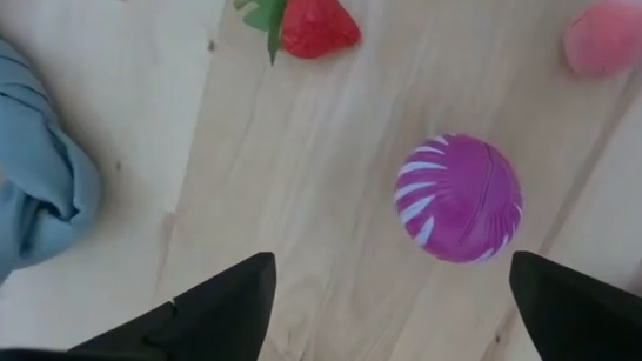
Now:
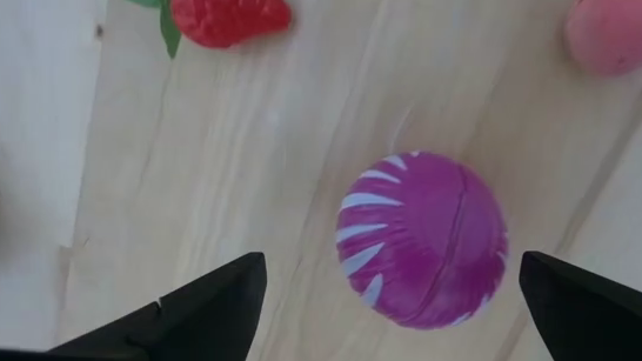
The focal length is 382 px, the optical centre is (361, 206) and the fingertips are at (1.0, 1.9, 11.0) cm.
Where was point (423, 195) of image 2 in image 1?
[461, 163]
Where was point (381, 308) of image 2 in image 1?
[429, 247]
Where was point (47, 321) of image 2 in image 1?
[150, 279]
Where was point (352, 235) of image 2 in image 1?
[409, 191]
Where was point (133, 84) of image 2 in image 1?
[235, 86]
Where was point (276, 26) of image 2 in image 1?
[350, 43]
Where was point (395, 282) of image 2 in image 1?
[441, 225]
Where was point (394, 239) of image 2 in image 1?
[441, 194]
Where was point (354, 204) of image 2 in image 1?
[411, 169]
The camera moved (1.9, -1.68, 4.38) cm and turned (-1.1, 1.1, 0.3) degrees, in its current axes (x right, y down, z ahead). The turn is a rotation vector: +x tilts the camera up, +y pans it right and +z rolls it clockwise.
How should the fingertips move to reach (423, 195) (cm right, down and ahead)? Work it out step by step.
In image 1: (461, 163)
Lens distortion: small
Corrected for the turn = (461, 163) rotated by (1.1, -1.1, -0.3) degrees = (453, 155)
Shift in y = 155 - 195 = -40 px
Pixels from centre = 155 - 206 = -51 px
Depth = (focal length * move down - pixels from centre * move ahead) / shift = (382 * (-1.68) - (-51) * 4.38) / (-40) = (-641.76 - (-223.38)) / (-40) = -418.38 / (-40) = 10.5 cm
Right of the camera = (x - centre x) * depth / focal length = (423 - 361) * 10.5 / 382 = 1.7 cm
Down from the camera = (y - centre y) * depth / focal length = (195 - 206) * 10.5 / 382 = -0.3 cm
From the fingertips = (right, down, depth) - fingertips = (1.7, -0.3, 10.5) - (1.0, 1.9, 11.0) = (0.7, -2.2, -0.5) cm
If I closed now, would that point be between the fingertips? no
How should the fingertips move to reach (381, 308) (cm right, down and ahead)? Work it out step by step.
In image 1: (429, 247)
Lens distortion: small
Corrected for the turn = (429, 247) rotated by (1.1, -1.1, -0.3) degrees = (422, 239)
Shift in y = 239 - 308 = -69 px
Pixels from centre = 239 - 206 = 33 px
Depth = (focal length * move down - pixels from centre * move ahead) / shift = (382 * (-1.68) - 33 * 4.38) / (-69) = (-641.76 - 144.54) / (-69) = -786.3 / (-69) = 11.4 cm
Right of the camera = (x - centre x) * depth / focal length = (381 - 361) * 11.4 / 382 = 0.6 cm
Down from the camera = (y - centre y) * depth / focal length = (308 - 206) * 11.4 / 382 = 3.0 cm
From the fingertips = (right, down, depth) - fingertips = (0.6, 3.0, 11.4) - (1.0, 1.9, 11.0) = (-0.4, 1.1, 0.4) cm
If I closed now, would that point be between the fingertips? maybe
